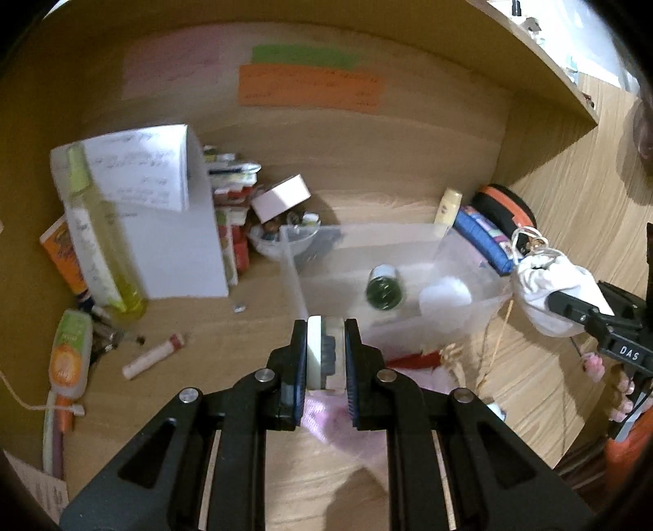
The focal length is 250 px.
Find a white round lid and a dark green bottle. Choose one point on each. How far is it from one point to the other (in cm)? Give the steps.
White round lid: at (445, 296), depth ≈ 25.6 cm
Dark green bottle: at (384, 288), depth ≈ 28.1 cm
Offset in the image plane ≈ 6.7 cm
Depth offset = 28.1 − 25.6 = 2.5 cm
Straight-line distance = √(offset in the image plane² + depth offset²) = √(6.7² + 2.5²) = 7.2 cm
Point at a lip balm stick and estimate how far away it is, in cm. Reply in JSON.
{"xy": [153, 355], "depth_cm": 20.3}
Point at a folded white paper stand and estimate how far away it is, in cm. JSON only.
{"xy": [172, 221], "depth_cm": 22.2}
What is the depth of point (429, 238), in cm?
36.5
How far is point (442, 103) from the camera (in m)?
0.335
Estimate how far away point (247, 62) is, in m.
0.238
